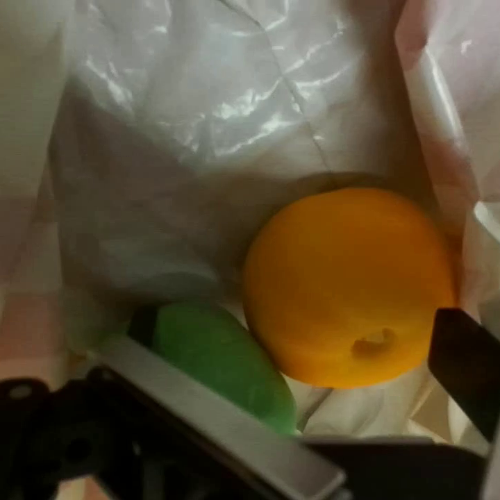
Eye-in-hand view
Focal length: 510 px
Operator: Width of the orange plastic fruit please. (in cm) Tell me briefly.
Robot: My estimate is 7.2 centimeters.
